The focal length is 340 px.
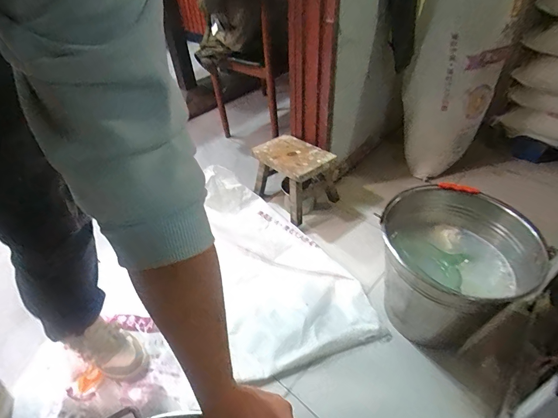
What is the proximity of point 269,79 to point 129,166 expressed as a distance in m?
1.12

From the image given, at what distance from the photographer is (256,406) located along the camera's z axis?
0.37 m

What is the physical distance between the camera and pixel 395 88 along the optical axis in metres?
1.22

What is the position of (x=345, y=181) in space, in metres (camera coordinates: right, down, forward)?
(0.268, -0.112, 1.369)

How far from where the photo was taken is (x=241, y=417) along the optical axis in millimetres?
360

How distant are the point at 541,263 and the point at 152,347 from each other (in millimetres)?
932

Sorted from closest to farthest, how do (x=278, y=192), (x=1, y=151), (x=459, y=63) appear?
(x=1, y=151), (x=459, y=63), (x=278, y=192)

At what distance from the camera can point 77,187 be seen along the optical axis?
10.04 inches

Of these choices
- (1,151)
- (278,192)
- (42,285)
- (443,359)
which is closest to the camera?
(1,151)

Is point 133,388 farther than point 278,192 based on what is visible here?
No

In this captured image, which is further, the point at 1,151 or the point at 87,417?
the point at 87,417

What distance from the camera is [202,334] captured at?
0.33 metres

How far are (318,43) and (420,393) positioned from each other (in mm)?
964

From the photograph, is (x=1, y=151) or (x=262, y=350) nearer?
(x=1, y=151)

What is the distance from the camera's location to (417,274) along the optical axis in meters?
0.68

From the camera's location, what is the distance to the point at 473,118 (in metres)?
1.22

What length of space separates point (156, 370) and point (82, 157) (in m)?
0.75

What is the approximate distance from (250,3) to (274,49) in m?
0.16

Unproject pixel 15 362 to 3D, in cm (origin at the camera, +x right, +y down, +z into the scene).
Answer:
(-84.0, 49.2, 108.5)

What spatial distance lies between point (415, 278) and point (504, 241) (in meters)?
0.28

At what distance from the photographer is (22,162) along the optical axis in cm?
48.8

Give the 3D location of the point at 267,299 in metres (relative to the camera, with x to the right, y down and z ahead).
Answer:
(-0.033, 0.256, 0.960)

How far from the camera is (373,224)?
118.4cm
